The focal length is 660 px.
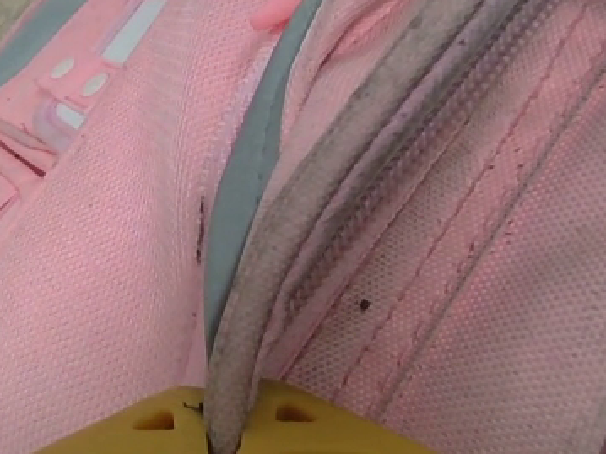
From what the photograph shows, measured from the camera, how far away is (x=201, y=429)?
7.7cm

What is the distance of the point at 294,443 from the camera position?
7.5cm

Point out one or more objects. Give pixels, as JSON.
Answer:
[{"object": "backpack", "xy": [105, 196]}]

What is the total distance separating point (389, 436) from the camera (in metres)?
0.077

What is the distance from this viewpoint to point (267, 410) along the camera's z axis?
0.083m

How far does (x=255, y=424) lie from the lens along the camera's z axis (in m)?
0.079
